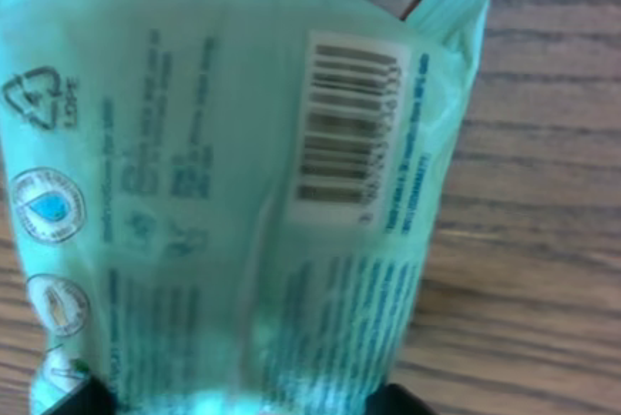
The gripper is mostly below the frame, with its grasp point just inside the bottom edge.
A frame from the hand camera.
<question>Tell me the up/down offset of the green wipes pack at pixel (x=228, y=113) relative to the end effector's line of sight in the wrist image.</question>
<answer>58 millimeters up</answer>
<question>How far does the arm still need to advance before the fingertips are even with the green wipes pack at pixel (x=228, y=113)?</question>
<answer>6 millimeters</answer>
